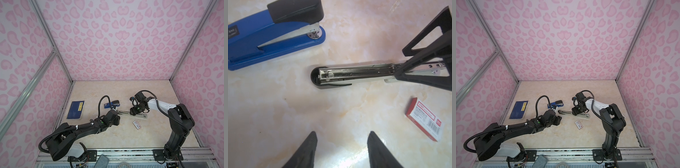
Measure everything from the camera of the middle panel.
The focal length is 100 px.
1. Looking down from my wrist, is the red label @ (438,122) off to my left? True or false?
false
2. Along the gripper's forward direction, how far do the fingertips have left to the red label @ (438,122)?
6.8 centimetres forward.
